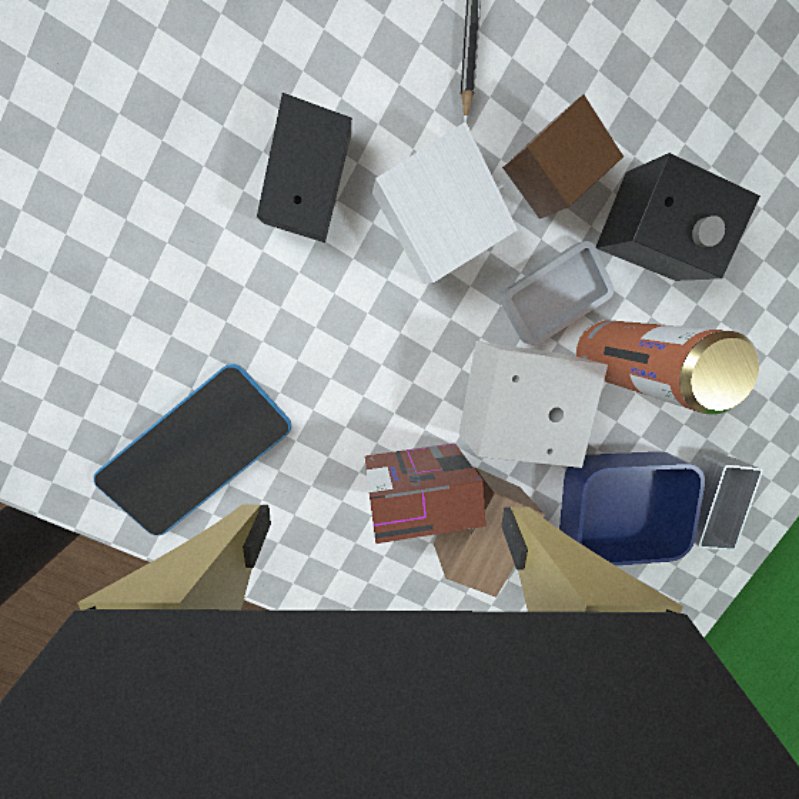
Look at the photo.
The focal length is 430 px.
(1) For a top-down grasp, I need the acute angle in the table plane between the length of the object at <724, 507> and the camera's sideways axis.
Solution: 81 degrees
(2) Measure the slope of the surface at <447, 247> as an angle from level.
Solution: 0 degrees
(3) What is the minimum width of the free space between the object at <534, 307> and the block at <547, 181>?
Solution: 1.3 in
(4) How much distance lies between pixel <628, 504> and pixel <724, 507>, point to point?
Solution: 4.1 in
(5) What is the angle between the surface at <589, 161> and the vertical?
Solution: 90 degrees
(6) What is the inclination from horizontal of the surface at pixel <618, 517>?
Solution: 0 degrees
